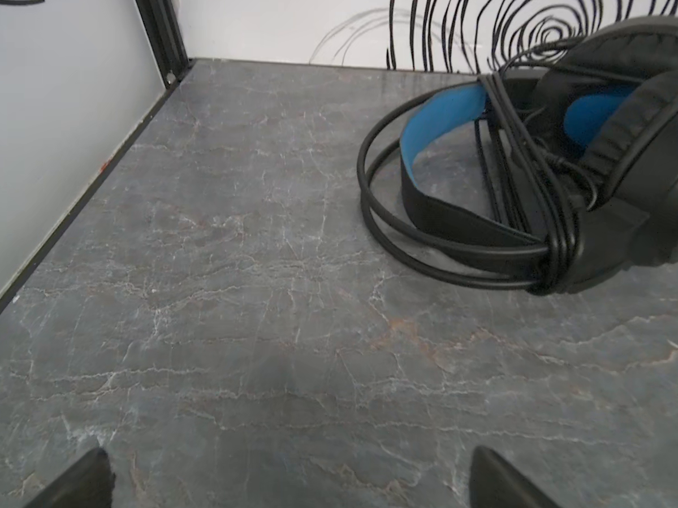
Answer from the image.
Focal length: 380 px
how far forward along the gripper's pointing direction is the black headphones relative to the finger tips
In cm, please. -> 13.0 cm
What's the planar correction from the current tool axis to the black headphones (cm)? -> 17.1 cm to the right; 4.7 cm up
